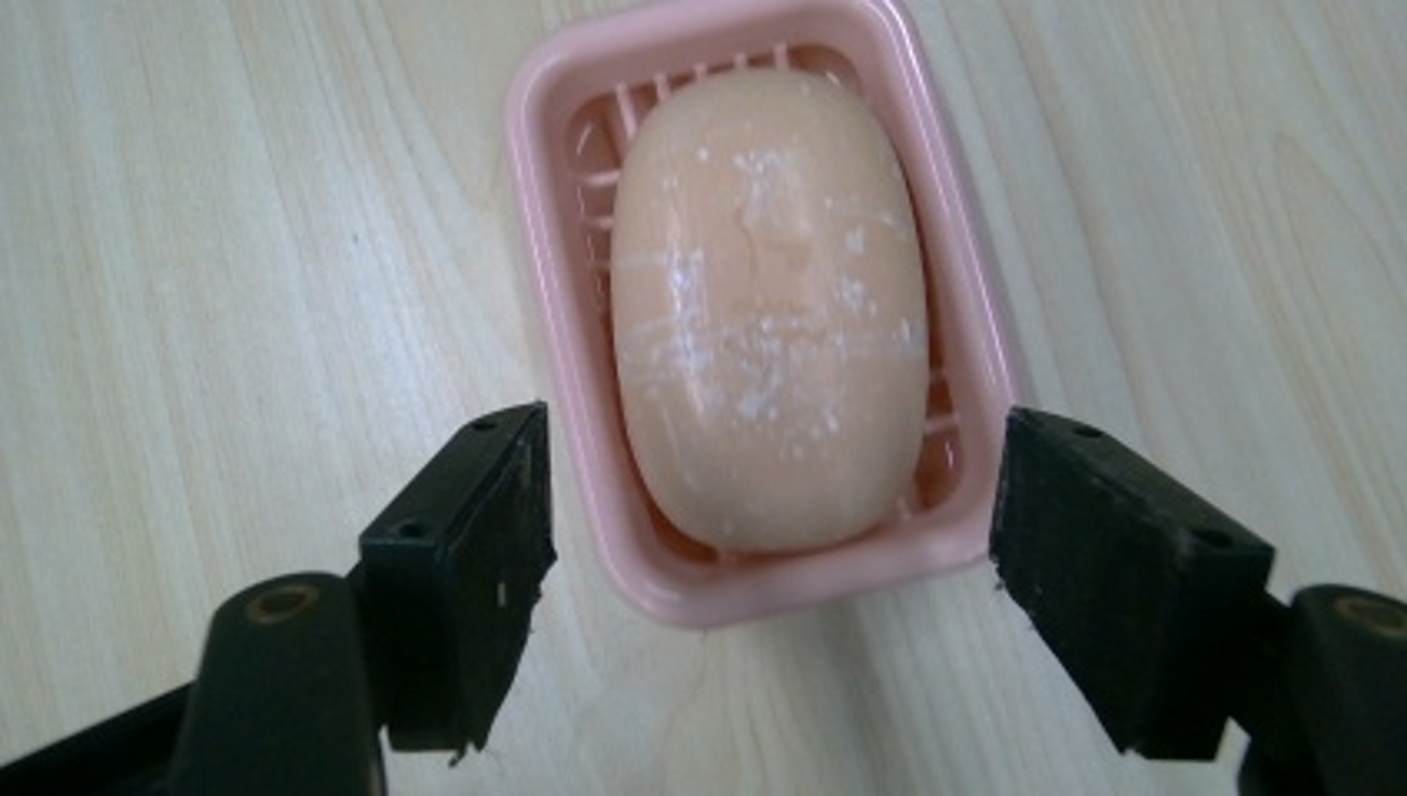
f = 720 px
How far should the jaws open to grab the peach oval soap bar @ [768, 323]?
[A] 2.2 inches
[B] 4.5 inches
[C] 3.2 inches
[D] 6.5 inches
A
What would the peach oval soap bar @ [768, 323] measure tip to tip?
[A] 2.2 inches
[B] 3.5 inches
B
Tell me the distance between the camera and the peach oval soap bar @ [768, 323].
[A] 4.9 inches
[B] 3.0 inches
A
